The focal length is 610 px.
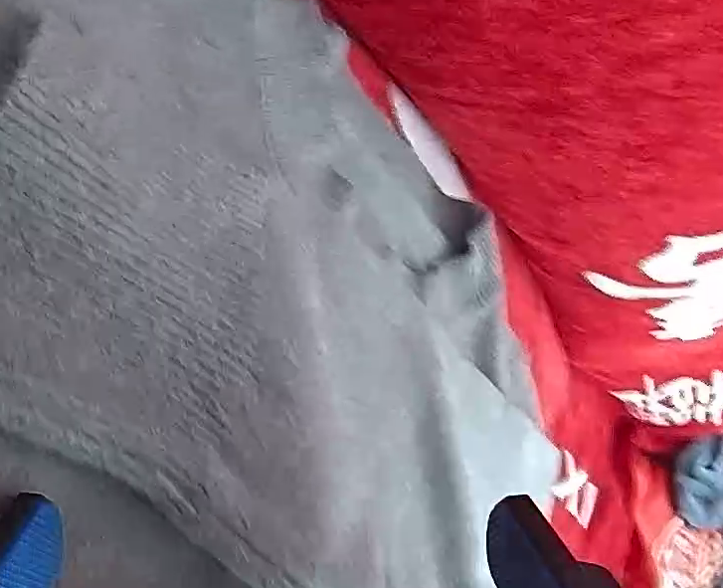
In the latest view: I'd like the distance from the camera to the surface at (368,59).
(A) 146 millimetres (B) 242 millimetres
B
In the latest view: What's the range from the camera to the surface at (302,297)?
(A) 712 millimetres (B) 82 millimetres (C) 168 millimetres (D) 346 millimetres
C
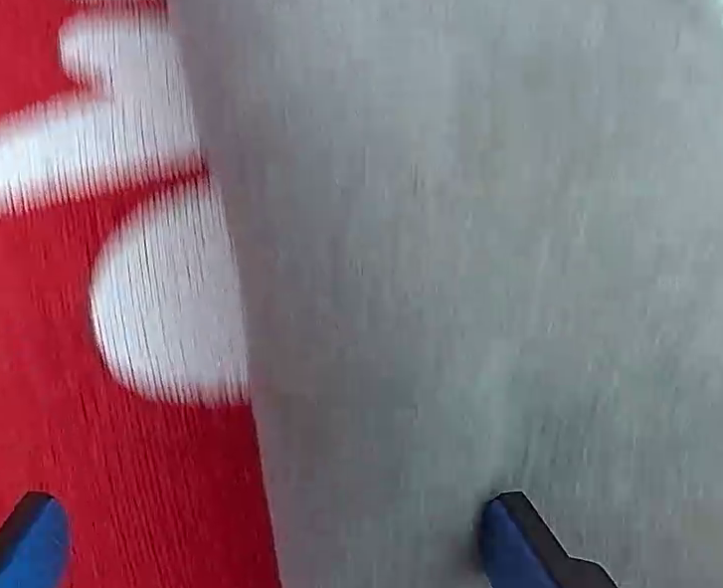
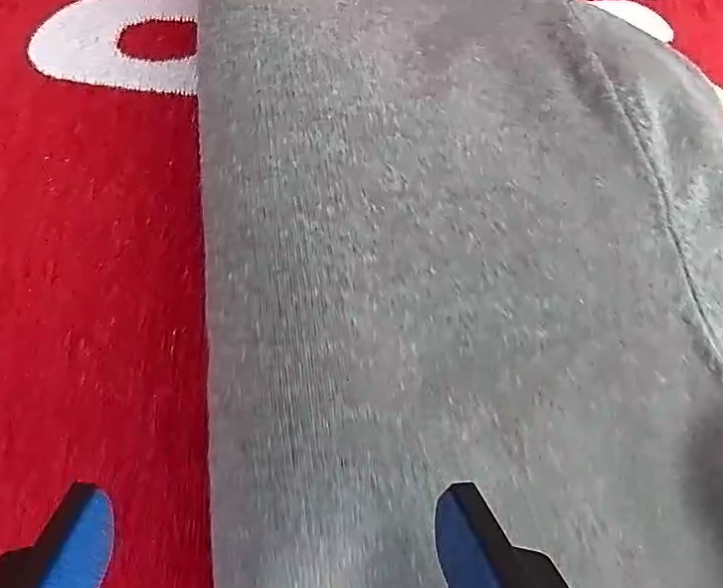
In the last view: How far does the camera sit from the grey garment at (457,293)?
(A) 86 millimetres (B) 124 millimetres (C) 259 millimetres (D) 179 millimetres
D
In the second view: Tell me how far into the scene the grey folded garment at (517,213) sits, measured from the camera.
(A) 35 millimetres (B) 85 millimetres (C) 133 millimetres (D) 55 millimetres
C
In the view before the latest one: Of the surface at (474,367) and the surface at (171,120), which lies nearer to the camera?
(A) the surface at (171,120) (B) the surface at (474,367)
B
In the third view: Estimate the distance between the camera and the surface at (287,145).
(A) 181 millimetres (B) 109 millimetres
A
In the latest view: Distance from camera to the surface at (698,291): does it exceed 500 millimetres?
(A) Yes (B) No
B
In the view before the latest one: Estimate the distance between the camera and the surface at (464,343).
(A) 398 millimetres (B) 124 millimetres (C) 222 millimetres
B
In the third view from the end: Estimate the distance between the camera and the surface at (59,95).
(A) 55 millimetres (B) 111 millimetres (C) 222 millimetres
B
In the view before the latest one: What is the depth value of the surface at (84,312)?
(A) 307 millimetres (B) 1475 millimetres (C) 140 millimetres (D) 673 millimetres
C
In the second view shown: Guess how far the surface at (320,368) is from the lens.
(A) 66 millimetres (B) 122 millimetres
B
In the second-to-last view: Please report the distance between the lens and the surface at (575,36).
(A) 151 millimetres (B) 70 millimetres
A
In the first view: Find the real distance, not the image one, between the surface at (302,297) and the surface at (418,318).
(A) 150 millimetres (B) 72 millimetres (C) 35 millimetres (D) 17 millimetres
B
